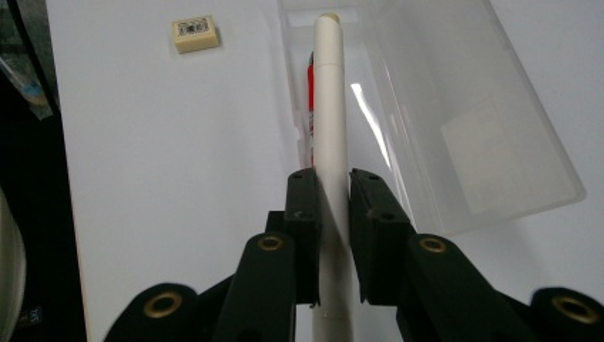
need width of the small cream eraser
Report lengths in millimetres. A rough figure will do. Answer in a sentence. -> A gripper closing on the small cream eraser needs an opening of about 33 mm.
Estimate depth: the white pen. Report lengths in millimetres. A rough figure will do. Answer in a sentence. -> The scene depth at the white pen is 95 mm.
